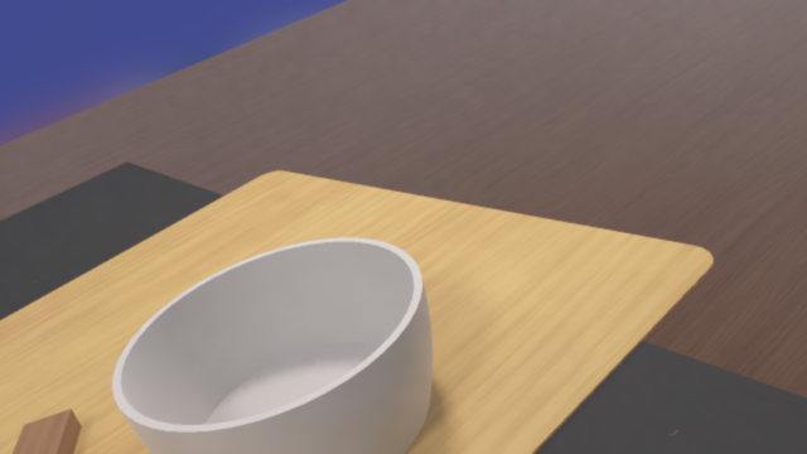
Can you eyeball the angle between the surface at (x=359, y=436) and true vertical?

11°.

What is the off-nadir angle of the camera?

65°.

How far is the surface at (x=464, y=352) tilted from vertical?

90°.

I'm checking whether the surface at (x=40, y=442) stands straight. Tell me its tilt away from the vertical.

90°.

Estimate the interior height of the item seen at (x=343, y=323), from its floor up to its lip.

59 millimeters.

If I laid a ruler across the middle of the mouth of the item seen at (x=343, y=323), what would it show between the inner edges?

140 millimeters.

